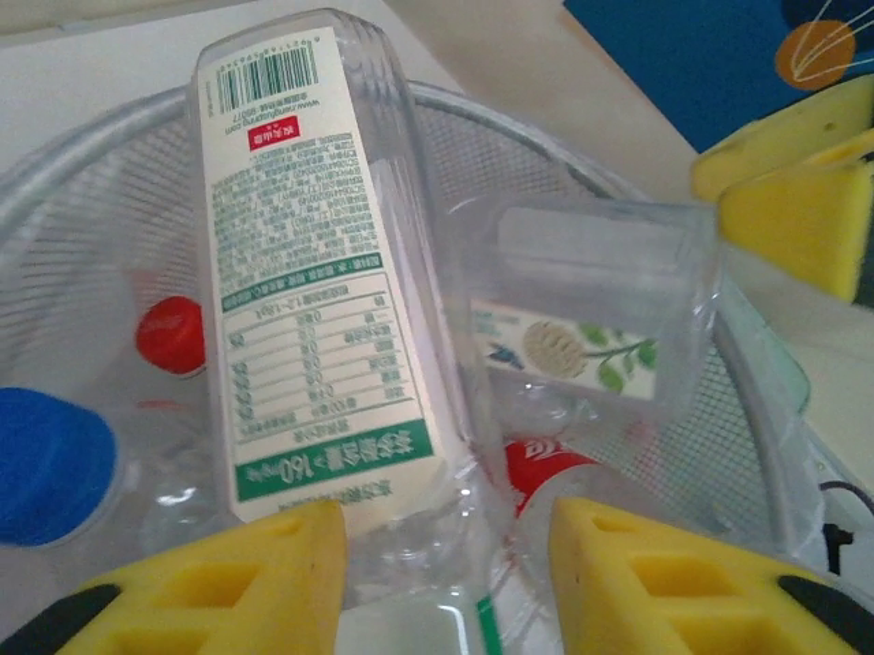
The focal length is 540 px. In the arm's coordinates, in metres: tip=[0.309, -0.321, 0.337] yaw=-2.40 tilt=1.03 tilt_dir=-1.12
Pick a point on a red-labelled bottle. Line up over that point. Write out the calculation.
Red-labelled bottle: at (546, 471)
Where the gripper would land: (418, 536)
Gap right in the picture ~ 0.093 m
Gap up in the picture ~ 0.041 m
Picture right, in the arm's axes = (cos(yaw), sin(yaw)) = (cos(-2.40), sin(-2.40)) = (-0.737, -0.675)
Picture up, in the arm's axes = (-sin(yaw), cos(yaw)) = (0.675, -0.737)
Move = gap right * picture right + gap up * picture up = 0.093 * (-0.737, -0.675) + 0.041 * (0.675, -0.737) = (-0.041, -0.093) m
Goal = tip + move = (0.309, -0.321) + (-0.041, -0.093) = (0.268, -0.414) m
Length of the move = sqrt((-0.041)**2 + (-0.093)**2) = 0.102 m
Lined up to begin with (within 0.02 m)? 0.102 >= 0.02, so no
